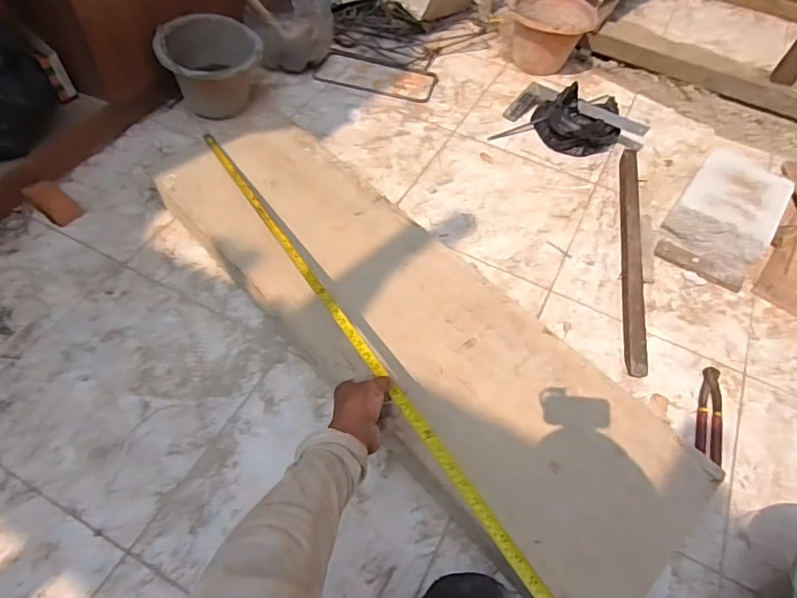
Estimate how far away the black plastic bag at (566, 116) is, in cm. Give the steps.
Edge pixels: (533, 128), (620, 129)
Physical size ≈ 23.1 cm
Apparent size = √((620 - 533)² + (129 - 128)²) = 87 px
Focal length ≈ 500 px
Depth = focal length · physical size / apparent size = 500 · 23.1 / 87 = 132.8 cm
